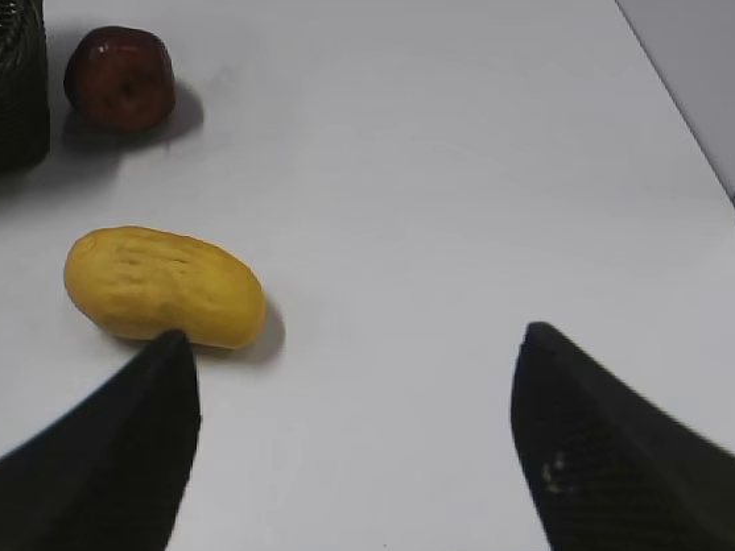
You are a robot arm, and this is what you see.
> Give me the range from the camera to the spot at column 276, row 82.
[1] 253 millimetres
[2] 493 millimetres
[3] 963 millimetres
2
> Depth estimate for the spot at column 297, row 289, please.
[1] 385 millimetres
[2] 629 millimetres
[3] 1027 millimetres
1
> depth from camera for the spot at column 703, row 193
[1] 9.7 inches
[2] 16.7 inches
2
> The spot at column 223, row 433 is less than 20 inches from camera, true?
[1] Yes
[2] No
1
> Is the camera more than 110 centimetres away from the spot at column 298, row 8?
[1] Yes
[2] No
2
